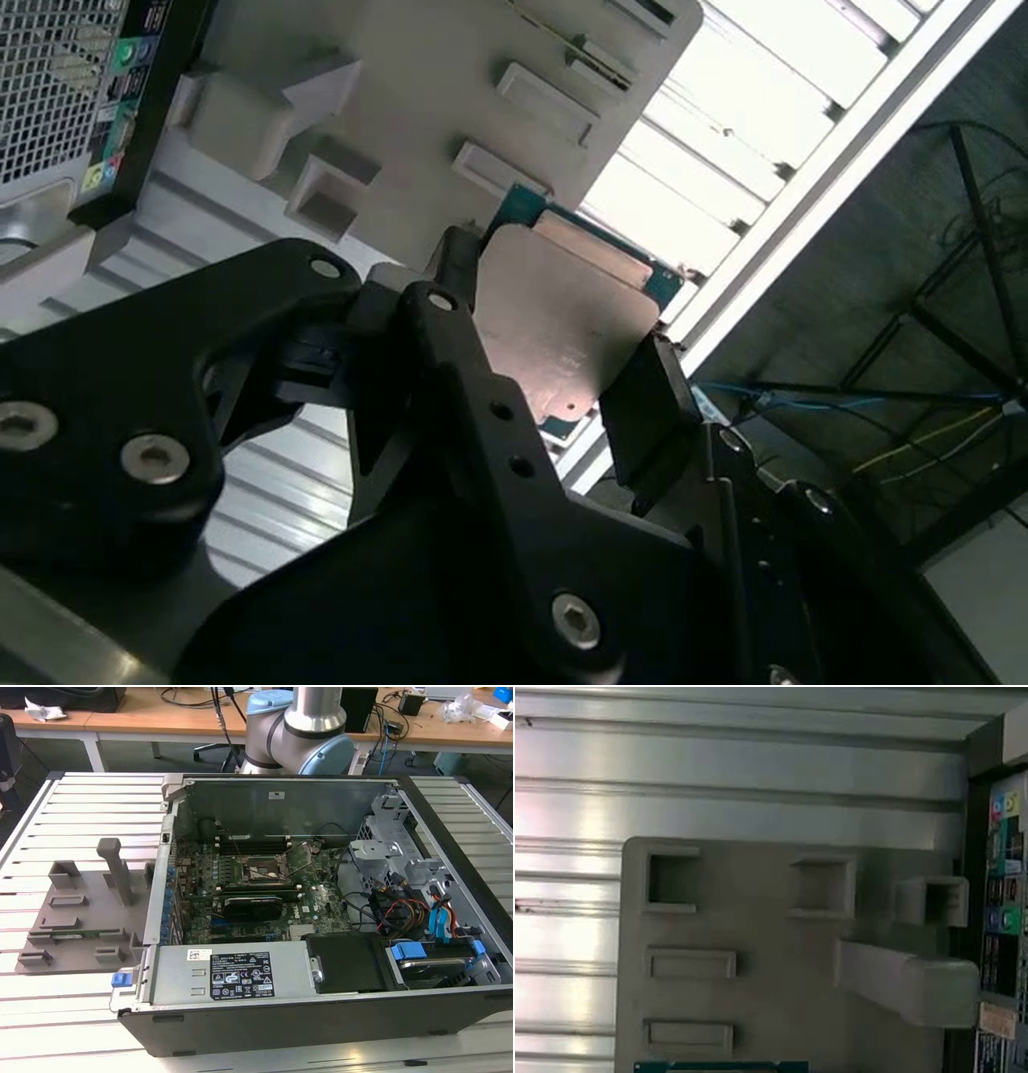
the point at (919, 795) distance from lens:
410 mm
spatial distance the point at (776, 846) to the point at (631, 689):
139 mm
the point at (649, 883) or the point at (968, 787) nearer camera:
the point at (649, 883)
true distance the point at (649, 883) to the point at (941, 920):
183 mm
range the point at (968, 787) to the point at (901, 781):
41 mm
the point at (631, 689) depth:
379 mm
